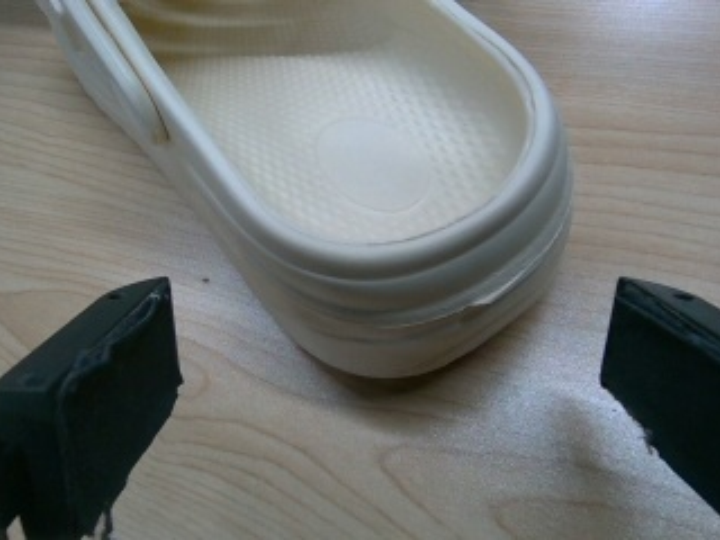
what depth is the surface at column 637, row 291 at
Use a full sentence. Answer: The camera sees the surface at column 637, row 291 at a depth of 0.083m.
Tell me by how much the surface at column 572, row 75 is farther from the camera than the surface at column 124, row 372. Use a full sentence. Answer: The front-to-back separation from the surface at column 124, row 372 back to the surface at column 572, row 75 is 0.104m.
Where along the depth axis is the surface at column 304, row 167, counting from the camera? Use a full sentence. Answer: From the viewpoint of this photo, the surface at column 304, row 167 is 0.135m away.
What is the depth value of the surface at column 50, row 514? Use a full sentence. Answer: The depth at the surface at column 50, row 514 is 0.060m.
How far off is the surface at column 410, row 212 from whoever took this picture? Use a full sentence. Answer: From where the picture was taken, the surface at column 410, row 212 is about 0.119m away.
